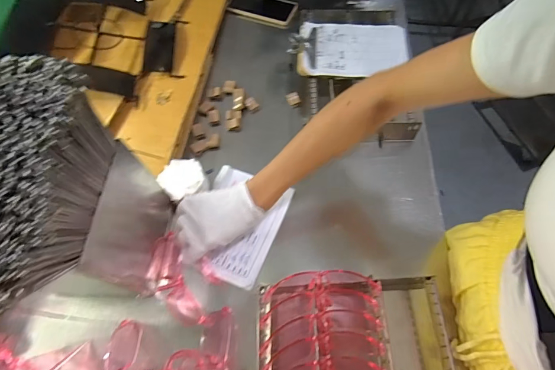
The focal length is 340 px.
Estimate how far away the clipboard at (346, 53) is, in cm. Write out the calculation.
Edge pixels: (298, 49), (408, 53)
Real span ~ 22.1 cm
Span in pixels = sqrt((408 - 298)**2 + (53 - 49)**2) = 110 px
Depth = focal length * real span / span in pixels = 340 * 22.1 / 110 = 68.3 cm
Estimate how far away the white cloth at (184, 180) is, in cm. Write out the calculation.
Edge pixels: (160, 187), (201, 166)
Real span ~ 7.5 cm
Span in pixels = sqrt((201 - 160)**2 + (187 - 166)**2) = 46 px
Depth = focal length * real span / span in pixels = 340 * 7.5 / 46 = 55.4 cm
